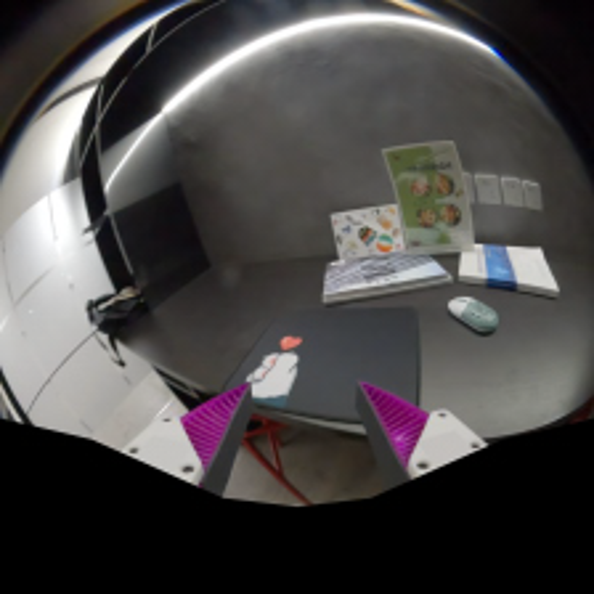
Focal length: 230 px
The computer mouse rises 3 cm from the tabletop.
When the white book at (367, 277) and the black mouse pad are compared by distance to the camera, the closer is the black mouse pad.
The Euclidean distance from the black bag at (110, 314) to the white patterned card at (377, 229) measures 102 cm.
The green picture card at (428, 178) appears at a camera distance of 48 cm.
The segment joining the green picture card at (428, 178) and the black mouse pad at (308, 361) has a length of 53 cm.
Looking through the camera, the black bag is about 69 cm away.
